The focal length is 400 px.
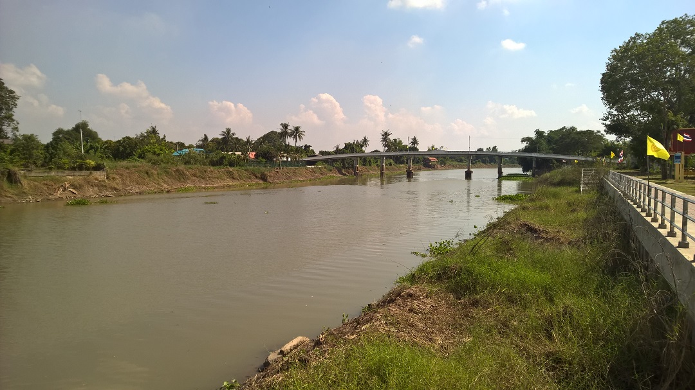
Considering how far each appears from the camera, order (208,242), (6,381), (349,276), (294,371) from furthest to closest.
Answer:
(208,242), (349,276), (6,381), (294,371)

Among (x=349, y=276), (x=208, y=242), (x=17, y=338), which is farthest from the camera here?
(x=208, y=242)

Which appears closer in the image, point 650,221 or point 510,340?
point 510,340

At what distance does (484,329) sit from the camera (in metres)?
6.33

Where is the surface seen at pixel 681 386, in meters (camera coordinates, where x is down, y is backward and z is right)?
(2.14, -4.48, 3.74)

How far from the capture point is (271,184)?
66.2m

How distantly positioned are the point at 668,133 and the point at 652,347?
3410cm

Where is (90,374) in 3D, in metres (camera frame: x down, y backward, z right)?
(2.94, -6.57, -4.21)

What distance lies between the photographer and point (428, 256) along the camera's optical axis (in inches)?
529

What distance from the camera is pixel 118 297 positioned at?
10172 millimetres

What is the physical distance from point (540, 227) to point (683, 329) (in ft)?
33.5

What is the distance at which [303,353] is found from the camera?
5.83 meters

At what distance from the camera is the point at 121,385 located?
624 cm

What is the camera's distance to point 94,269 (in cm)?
1288

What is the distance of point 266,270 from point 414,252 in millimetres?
5285

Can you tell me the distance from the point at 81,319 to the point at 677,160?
30893 mm

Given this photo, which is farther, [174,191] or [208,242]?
[174,191]

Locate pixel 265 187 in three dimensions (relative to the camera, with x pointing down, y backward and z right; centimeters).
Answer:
(-116, -6009, -1229)

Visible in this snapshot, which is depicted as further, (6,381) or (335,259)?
(335,259)

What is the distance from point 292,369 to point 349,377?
0.85 m

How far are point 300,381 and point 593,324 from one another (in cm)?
448

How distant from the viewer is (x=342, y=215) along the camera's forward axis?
25.8 meters

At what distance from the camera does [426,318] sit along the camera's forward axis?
6816 mm
